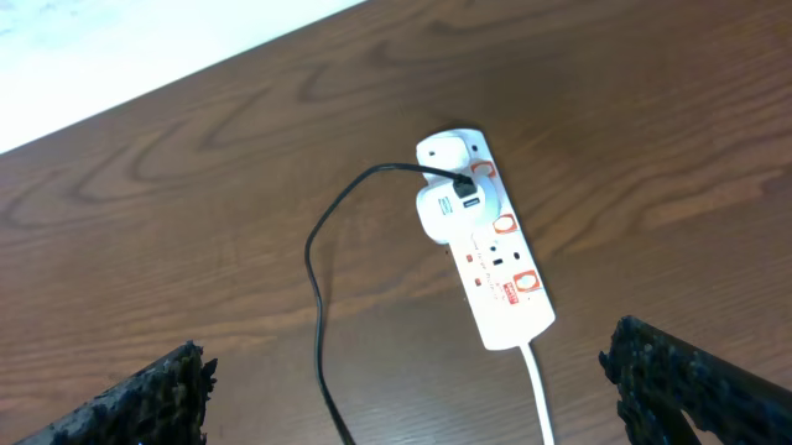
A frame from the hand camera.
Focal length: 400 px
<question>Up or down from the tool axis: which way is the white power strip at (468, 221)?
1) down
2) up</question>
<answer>1) down</answer>
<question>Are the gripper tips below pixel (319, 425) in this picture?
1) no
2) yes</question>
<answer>1) no</answer>
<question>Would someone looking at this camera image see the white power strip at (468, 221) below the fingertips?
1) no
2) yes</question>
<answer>1) no</answer>
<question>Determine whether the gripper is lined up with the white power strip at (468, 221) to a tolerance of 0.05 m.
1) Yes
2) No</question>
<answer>2) No</answer>
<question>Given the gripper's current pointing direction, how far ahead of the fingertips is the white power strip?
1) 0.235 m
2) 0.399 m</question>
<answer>1) 0.235 m</answer>
